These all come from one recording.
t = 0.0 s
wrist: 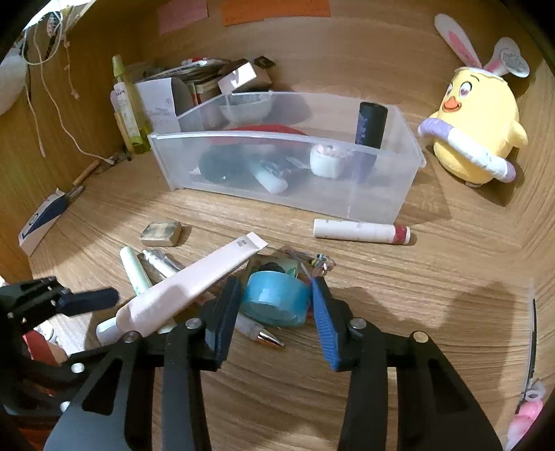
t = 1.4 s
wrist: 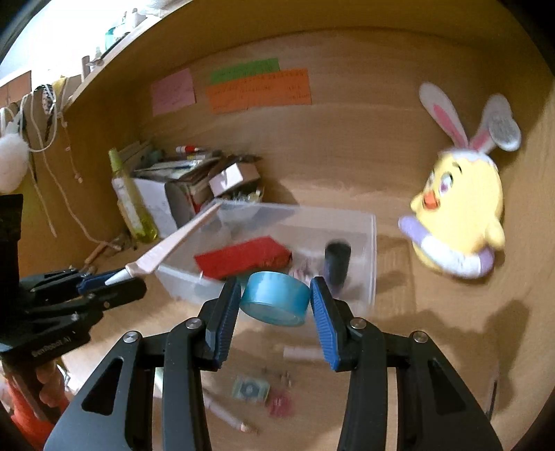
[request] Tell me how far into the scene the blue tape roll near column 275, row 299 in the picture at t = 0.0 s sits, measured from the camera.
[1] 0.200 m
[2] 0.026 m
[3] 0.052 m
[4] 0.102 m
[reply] [4]
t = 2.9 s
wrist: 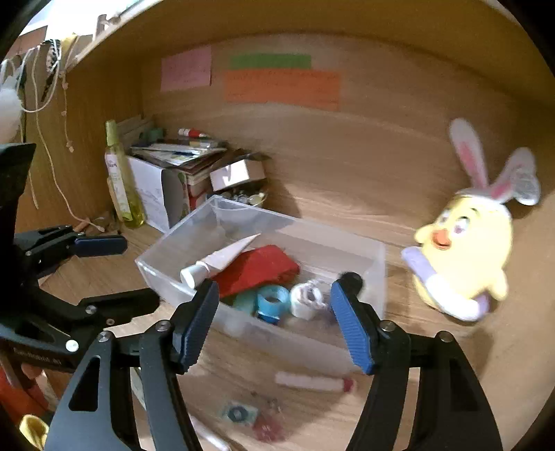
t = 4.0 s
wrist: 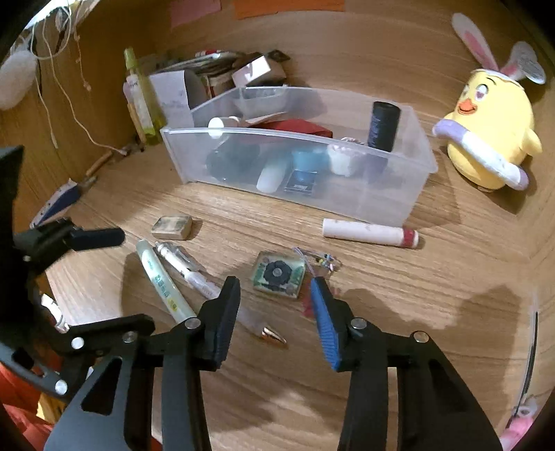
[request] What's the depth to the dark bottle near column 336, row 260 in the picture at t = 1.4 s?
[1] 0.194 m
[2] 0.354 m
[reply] [1]
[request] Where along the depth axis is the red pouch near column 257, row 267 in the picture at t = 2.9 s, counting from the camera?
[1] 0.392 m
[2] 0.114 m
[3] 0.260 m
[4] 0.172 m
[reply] [3]
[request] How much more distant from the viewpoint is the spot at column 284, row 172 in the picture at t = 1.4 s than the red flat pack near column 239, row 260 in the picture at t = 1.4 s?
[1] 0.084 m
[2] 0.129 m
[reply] [2]
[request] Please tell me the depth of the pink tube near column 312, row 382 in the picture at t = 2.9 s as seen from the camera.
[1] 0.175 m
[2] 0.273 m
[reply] [1]
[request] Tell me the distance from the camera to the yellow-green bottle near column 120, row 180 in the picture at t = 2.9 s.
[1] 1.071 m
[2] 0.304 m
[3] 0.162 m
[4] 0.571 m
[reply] [2]
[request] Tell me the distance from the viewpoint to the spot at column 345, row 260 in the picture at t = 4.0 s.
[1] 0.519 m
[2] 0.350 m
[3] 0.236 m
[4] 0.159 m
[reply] [4]
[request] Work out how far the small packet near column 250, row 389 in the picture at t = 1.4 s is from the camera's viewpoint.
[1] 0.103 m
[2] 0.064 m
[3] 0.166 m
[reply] [3]
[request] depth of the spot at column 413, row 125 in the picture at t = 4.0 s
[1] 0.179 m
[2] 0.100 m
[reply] [1]
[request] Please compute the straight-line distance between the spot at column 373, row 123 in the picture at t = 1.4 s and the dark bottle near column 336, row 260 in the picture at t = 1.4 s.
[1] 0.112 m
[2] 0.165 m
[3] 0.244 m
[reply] [3]
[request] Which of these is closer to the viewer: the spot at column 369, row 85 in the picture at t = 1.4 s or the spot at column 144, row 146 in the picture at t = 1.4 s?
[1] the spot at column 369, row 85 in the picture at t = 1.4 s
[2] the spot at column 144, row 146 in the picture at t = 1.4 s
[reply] [1]
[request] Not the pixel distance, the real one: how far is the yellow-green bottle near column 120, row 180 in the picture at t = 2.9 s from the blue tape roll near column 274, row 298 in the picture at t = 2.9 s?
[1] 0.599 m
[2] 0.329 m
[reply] [2]
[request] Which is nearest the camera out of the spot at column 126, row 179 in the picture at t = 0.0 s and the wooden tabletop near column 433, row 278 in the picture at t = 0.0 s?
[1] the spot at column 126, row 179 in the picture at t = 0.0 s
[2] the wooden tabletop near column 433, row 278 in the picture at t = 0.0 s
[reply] [2]
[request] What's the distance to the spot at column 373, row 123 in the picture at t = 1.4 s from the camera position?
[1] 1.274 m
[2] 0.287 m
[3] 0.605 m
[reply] [2]
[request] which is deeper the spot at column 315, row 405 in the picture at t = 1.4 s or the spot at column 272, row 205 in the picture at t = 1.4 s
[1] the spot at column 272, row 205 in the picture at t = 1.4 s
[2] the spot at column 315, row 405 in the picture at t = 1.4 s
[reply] [1]
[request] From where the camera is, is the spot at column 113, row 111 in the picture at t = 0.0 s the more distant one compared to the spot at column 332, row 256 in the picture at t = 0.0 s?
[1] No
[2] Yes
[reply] [2]
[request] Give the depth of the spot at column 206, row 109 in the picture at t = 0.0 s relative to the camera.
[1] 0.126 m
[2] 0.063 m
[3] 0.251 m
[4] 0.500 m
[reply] [3]
